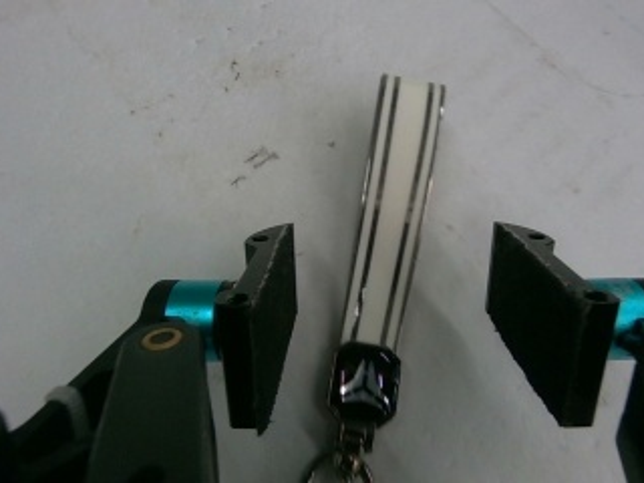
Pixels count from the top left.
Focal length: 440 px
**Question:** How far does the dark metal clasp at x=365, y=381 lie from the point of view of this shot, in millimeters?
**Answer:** 97

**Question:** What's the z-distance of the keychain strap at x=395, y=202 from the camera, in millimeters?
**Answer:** 104

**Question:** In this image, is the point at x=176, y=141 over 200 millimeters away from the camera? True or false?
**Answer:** false

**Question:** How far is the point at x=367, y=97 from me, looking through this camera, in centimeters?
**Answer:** 13.6

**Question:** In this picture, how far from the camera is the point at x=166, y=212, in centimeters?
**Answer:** 12.1

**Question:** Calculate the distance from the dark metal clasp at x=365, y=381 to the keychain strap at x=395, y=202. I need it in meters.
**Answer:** 0.042

